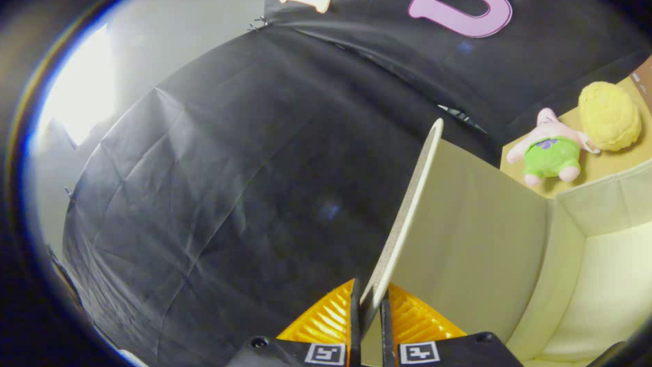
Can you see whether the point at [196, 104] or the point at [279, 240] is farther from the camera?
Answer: the point at [196, 104]
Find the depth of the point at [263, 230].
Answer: 0.553 meters
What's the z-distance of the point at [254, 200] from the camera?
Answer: 0.578 meters
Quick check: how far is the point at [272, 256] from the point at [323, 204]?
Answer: 0.203 meters
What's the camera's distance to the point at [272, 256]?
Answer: 0.532 meters
